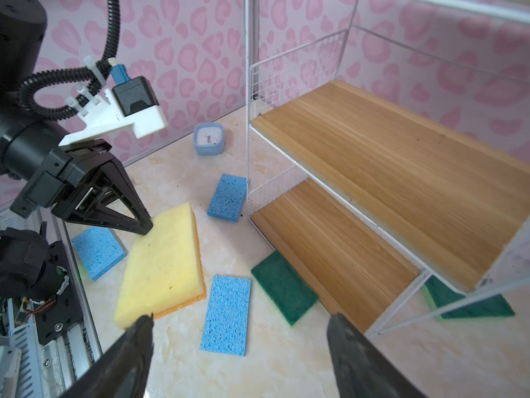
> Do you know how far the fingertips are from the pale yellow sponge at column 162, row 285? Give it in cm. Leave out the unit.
11.0
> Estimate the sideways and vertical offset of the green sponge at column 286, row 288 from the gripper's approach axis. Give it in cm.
right by 8.6; down by 23.2
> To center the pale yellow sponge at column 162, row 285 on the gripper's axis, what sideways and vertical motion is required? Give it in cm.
left by 6.4; down by 5.3
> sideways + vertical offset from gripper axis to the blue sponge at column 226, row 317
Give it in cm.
left by 2.4; down by 26.3
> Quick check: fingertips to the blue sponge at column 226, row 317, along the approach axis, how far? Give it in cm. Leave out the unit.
20.5
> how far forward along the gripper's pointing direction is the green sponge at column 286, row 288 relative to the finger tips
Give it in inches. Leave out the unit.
9.4
